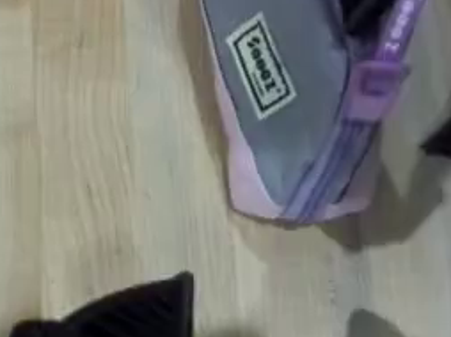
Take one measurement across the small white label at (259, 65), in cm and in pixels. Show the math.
Actual size ≈ 4.0 cm
Opposite edges: (243, 26), (278, 109)
Apparent size = √((278 - 243)² + (109 - 26)²) = 90 px
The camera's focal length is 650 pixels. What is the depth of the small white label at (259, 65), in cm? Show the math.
Distance = focal length × actual size / apparent size = 650 × 4.0 / 90 = 28.9 cm
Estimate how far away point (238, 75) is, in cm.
28.3
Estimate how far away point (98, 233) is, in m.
0.306
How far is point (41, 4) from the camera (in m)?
0.324
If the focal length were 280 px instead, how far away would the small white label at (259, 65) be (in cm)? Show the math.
Distance = focal length × actual size / apparent size = 280 × 4.0 / 90 = 12.4 cm
